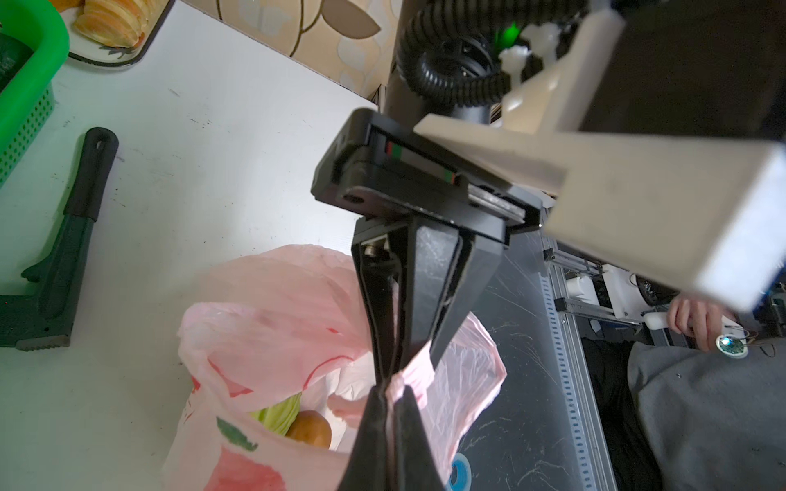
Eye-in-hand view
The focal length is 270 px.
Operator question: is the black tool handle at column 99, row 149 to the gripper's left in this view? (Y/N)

Y.

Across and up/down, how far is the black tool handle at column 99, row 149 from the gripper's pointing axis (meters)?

0.325 to the left / 0.041 up

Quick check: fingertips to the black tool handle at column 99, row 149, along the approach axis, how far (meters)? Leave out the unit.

0.263

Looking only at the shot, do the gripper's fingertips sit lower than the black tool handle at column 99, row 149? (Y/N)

Y.

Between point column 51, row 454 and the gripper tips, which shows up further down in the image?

Point column 51, row 454.

